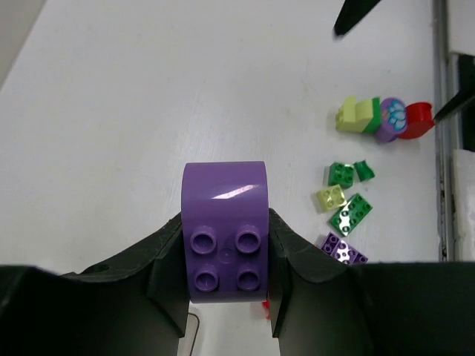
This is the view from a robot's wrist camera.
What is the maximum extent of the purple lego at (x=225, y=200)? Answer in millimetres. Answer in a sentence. It measures roughly 56mm.
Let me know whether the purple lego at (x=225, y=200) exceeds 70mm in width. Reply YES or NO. NO
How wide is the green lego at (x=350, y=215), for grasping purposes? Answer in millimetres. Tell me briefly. Maybe 33mm.
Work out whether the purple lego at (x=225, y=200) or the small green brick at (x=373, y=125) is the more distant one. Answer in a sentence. The small green brick is more distant.
